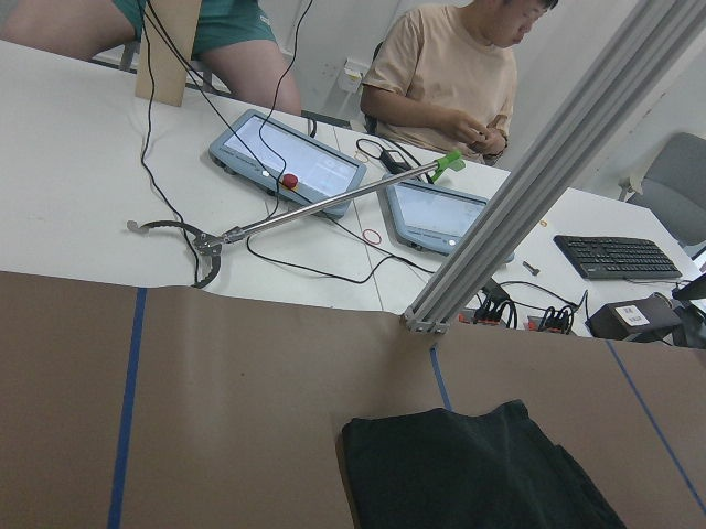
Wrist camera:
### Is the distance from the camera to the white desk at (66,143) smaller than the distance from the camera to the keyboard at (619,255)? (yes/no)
yes

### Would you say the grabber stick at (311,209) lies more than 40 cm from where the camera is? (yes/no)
yes

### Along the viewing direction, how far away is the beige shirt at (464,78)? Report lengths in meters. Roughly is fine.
approximately 1.61 m

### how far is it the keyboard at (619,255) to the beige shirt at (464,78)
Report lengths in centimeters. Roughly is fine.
approximately 70 cm

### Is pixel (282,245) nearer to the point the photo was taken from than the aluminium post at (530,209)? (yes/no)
no

